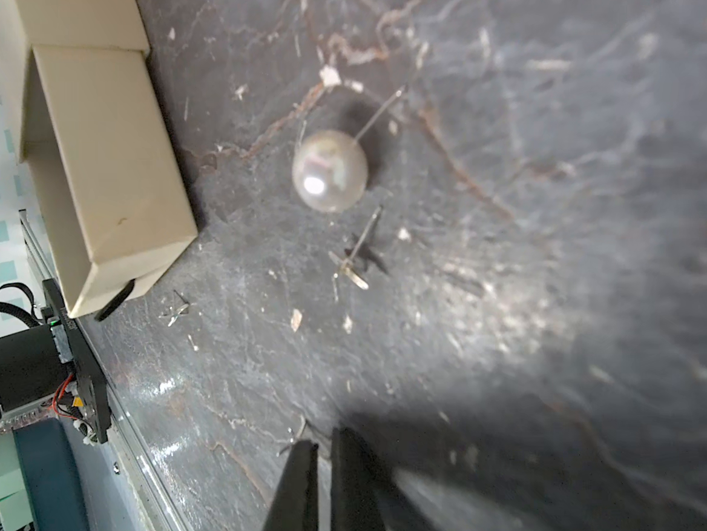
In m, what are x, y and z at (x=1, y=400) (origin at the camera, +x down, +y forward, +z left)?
(0.107, 0.329, 0.301)

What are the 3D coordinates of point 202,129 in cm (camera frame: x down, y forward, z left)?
(-3.8, 11.5, 4.5)

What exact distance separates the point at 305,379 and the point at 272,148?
0.055 m

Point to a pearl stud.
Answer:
[329,170]

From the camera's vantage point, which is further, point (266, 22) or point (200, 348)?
point (200, 348)

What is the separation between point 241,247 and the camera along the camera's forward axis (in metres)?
0.114

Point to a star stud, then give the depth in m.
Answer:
(352, 261), 0.082 m

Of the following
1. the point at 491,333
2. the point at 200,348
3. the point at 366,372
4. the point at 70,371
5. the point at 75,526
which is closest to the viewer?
the point at 491,333

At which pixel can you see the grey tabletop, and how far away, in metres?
[630,172], 0.048 metres

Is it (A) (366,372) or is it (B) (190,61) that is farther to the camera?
(B) (190,61)

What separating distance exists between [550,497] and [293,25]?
89 millimetres

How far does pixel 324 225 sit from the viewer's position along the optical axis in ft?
0.284

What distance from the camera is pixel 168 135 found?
0.434ft

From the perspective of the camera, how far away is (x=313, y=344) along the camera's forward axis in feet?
0.328

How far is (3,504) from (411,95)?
818 mm

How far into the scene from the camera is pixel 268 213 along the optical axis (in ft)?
0.331

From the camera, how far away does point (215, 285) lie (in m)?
0.132

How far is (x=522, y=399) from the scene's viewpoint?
65 mm

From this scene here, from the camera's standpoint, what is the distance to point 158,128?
0.407 ft

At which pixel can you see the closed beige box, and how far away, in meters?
[103, 139], 0.112 meters
